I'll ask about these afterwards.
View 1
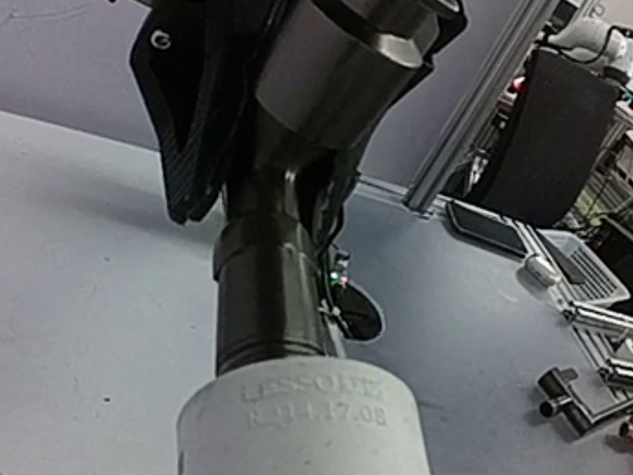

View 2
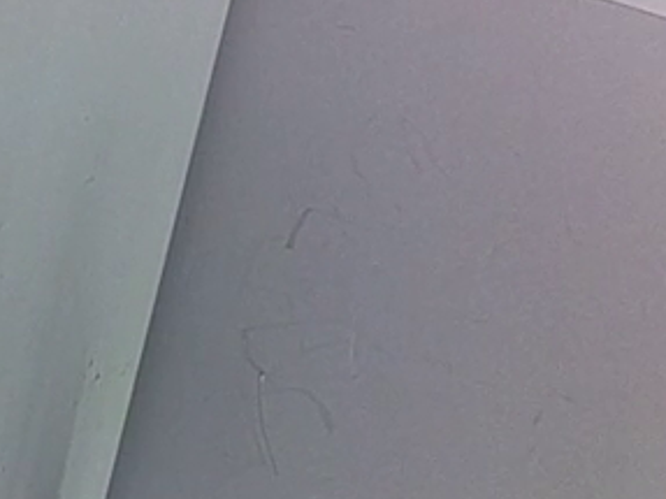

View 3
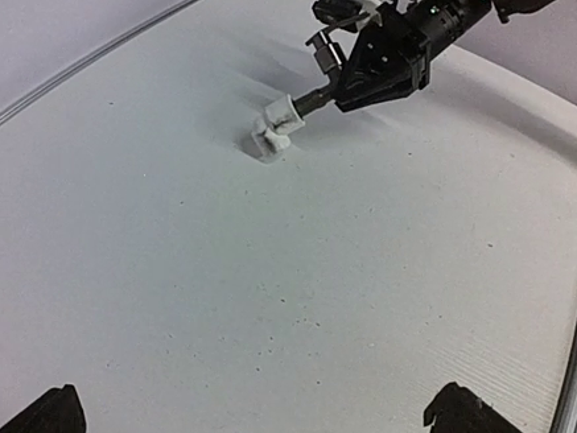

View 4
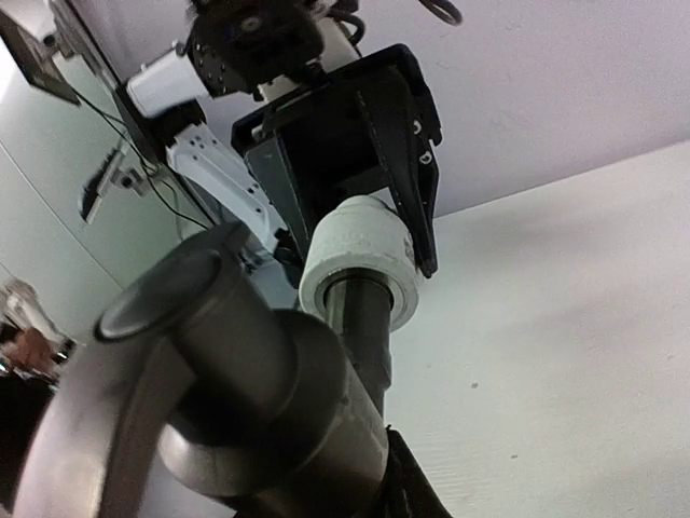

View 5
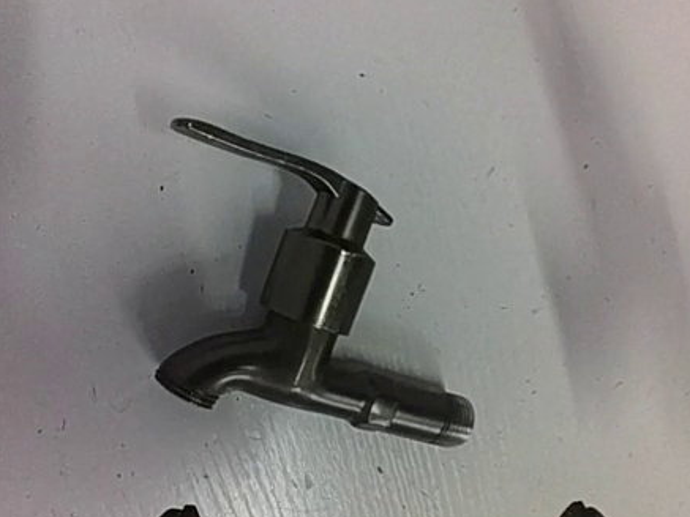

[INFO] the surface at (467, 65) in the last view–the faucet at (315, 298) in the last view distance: 13.0 centimetres
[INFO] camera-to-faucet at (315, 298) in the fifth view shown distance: 15.2 centimetres
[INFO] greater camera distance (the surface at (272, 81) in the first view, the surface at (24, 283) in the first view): the surface at (24, 283) in the first view
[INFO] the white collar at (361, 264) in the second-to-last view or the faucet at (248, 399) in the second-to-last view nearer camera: the faucet
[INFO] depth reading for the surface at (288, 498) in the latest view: 16.9 centimetres
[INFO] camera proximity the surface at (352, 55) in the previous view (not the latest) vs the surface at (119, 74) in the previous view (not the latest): the surface at (352, 55) in the previous view (not the latest)
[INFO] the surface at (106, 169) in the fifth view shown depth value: 15.5 centimetres
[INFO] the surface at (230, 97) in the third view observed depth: 55.4 centimetres
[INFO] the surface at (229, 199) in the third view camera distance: 45.4 centimetres
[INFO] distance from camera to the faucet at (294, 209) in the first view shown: 12.8 centimetres
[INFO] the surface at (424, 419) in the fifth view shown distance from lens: 17.6 centimetres
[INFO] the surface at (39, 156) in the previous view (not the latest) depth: 120.6 centimetres
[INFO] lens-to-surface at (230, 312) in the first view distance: 10.9 centimetres
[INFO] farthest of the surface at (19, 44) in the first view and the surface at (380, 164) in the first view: the surface at (380, 164) in the first view
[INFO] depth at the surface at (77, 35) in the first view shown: 67.9 centimetres
